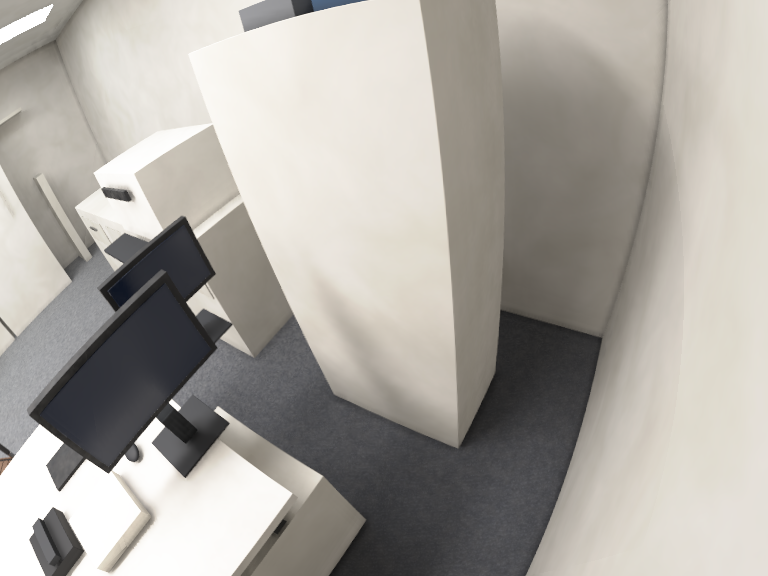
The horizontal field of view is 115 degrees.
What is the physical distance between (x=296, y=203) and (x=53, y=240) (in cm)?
472.6

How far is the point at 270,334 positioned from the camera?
89.23 inches

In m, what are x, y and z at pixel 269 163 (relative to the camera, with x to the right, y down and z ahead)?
(-0.308, -0.335, 0.959)

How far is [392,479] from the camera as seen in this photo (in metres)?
1.53

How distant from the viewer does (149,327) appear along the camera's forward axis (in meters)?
0.82

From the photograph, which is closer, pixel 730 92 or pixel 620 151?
pixel 730 92

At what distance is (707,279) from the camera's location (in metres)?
0.43

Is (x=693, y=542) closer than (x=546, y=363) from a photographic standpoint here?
Yes

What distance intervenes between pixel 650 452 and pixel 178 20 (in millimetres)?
2988

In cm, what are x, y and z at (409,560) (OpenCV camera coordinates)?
(10.2, 108.5, 125.3)

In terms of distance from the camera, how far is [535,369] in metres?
1.81

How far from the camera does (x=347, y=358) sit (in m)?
1.52

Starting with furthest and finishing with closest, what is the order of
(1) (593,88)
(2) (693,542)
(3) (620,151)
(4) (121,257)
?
1. (4) (121,257)
2. (3) (620,151)
3. (1) (593,88)
4. (2) (693,542)

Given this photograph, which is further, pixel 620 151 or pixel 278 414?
pixel 278 414

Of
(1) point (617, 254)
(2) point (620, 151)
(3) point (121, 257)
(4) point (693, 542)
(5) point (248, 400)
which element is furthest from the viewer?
(5) point (248, 400)

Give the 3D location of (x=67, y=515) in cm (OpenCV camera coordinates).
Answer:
(-105.1, 75.5, 79.5)

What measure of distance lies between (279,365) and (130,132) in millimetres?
3002

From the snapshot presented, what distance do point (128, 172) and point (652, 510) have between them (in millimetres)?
2024

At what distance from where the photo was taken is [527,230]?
169.7 cm

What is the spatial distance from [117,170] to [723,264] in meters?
2.20

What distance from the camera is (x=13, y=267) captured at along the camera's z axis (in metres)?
2.76

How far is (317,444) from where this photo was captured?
1.72 m

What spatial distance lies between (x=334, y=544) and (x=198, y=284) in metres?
1.09
